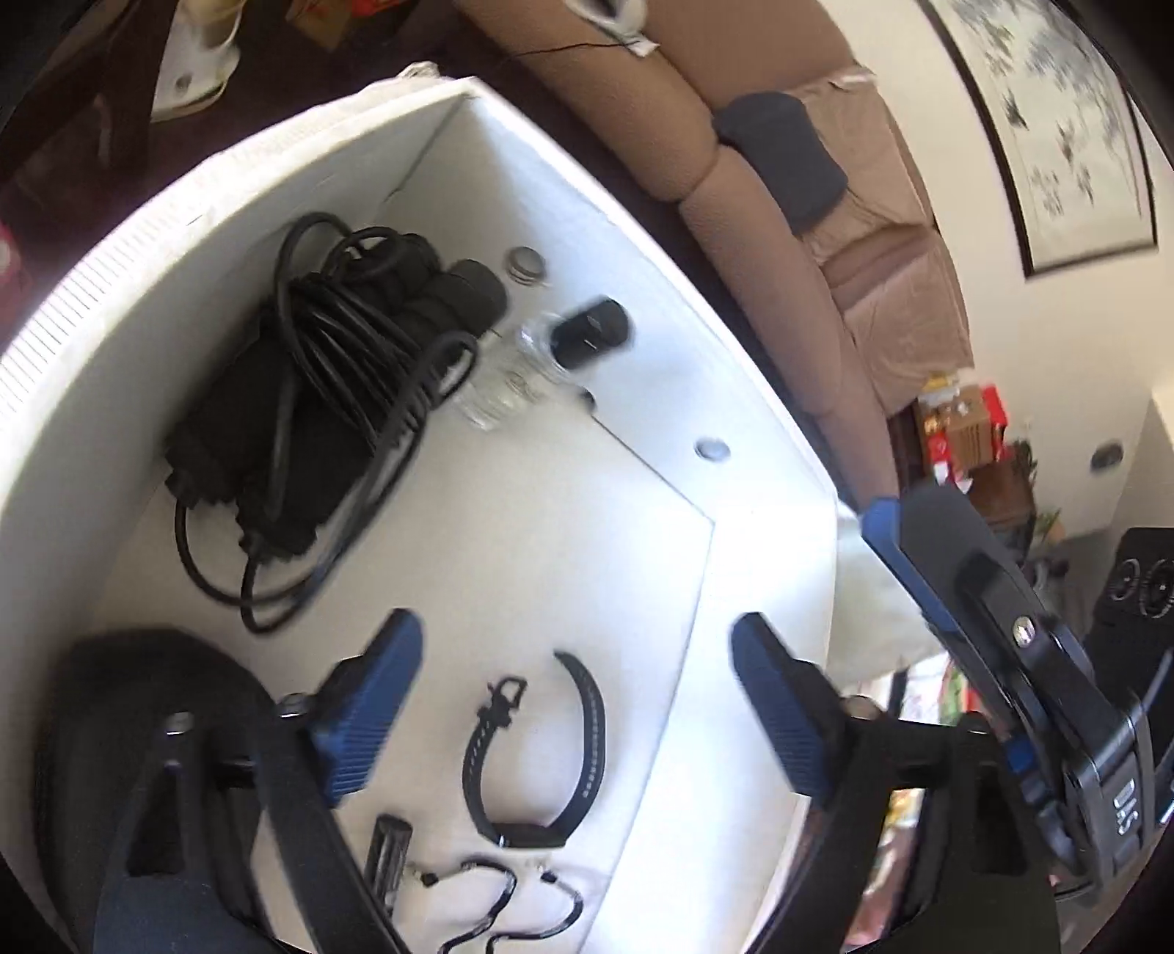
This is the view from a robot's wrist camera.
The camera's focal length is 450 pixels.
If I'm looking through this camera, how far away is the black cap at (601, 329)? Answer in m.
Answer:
0.133 m
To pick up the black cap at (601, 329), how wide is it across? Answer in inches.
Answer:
0.6 in
